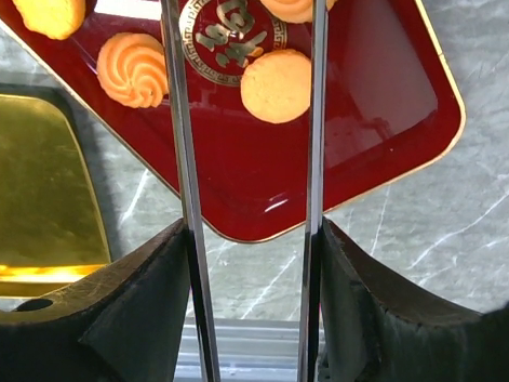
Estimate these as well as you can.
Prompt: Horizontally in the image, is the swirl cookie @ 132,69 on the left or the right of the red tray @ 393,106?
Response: Left.

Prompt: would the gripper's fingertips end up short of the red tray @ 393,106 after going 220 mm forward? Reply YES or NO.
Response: NO.

